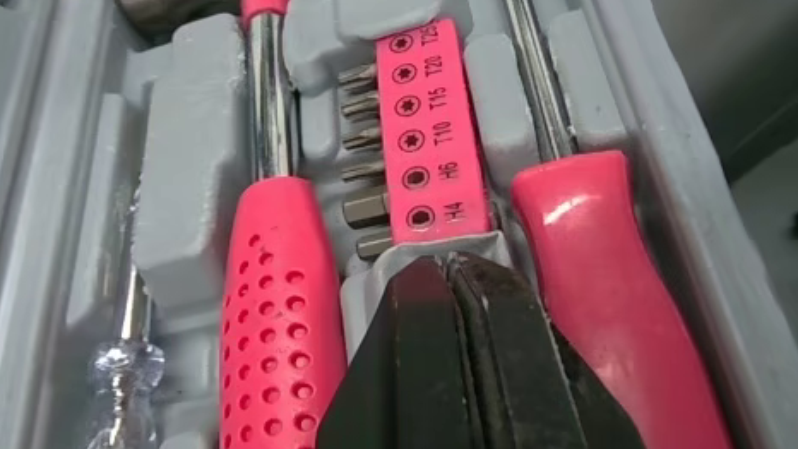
The physical width of the bit holder comes out to 1.6 centimeters.
Comparing the bit holder with the pink screwdriver, the object at greater depth is the bit holder.
From the viewpoint of this photo, the hammer is 10.5 centimeters away.
